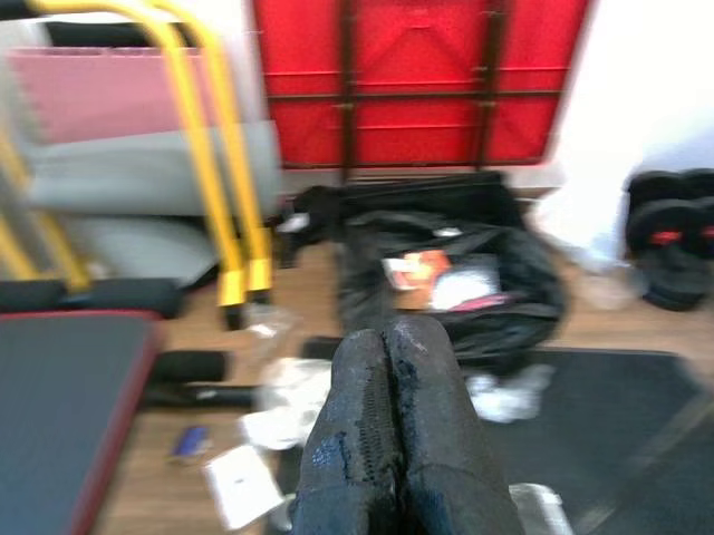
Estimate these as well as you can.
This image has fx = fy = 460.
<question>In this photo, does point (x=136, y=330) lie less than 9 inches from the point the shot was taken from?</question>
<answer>no</answer>
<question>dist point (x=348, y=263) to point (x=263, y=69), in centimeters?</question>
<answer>62.2 centimeters</answer>
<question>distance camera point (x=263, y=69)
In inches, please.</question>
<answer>47.7 inches</answer>
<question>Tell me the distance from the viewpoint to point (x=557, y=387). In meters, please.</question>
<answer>1.036 meters</answer>
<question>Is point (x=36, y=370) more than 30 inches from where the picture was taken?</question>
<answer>no</answer>
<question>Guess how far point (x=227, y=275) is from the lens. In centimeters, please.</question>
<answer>124.9 centimeters</answer>
